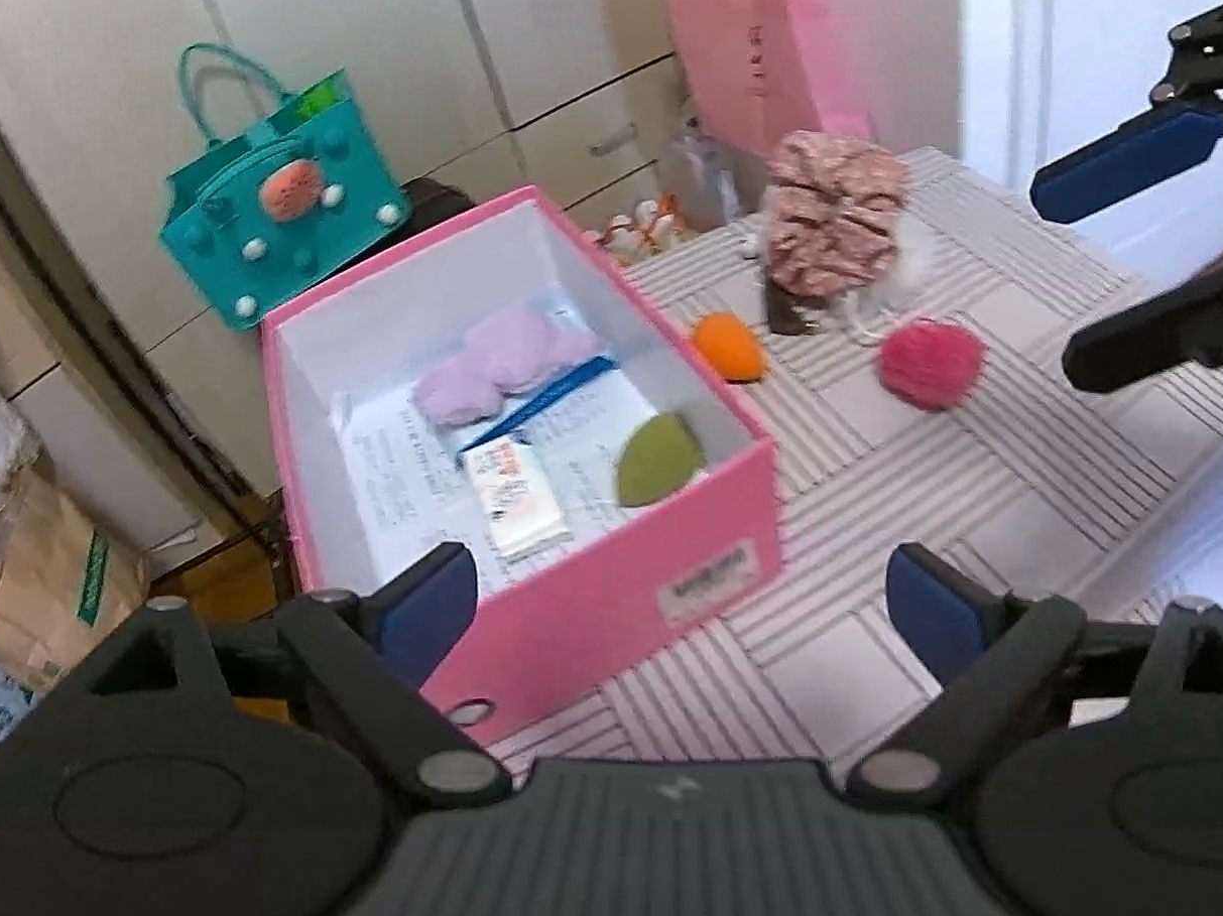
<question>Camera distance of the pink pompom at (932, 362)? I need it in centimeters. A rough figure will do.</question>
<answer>It's roughly 42 centimeters from the lens.</answer>
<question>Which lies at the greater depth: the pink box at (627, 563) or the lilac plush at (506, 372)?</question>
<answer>I'd go with the lilac plush.</answer>
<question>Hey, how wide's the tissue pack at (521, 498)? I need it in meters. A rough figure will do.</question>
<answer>Around 0.04 meters across.</answer>
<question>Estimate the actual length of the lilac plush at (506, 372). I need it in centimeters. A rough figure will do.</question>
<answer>Looks like 10 centimeters.</answer>
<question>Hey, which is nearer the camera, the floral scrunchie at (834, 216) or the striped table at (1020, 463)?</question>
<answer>It's the striped table.</answer>
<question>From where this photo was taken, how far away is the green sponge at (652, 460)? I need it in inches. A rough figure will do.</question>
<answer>I'd say 16 inches.</answer>
